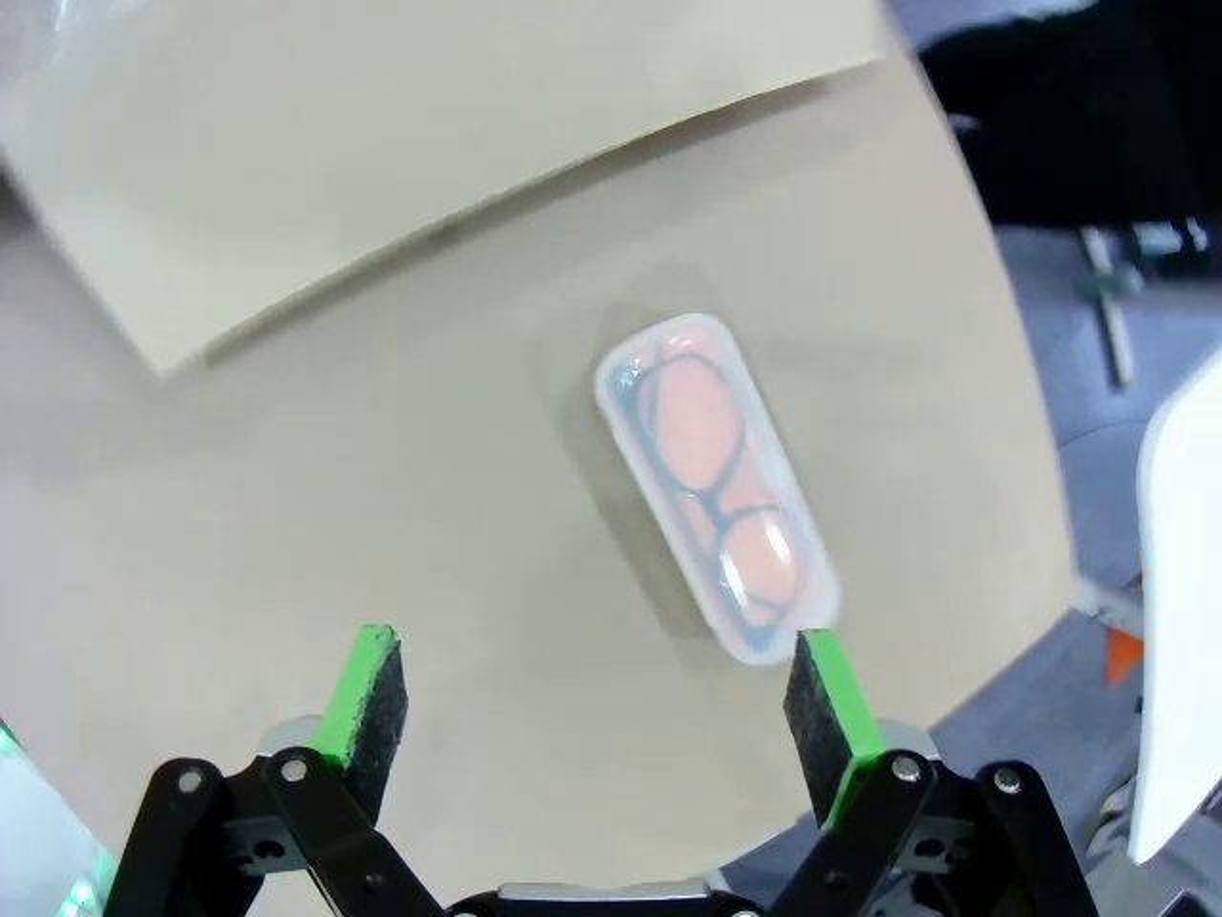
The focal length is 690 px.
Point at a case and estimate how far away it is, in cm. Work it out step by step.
Pixel: (716, 486)
Endpoints: (658, 523), (789, 460)
Size in the image = sqrt((789 - 658)^2 + (523 - 460)^2) = 145 px
Physical size ≈ 6.7 cm
Depth = focal length * physical size / size in the image = 690 * 6.7 / 145 = 31.9 cm
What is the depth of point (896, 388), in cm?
31.6
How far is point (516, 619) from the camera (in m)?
0.301
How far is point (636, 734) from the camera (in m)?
0.326
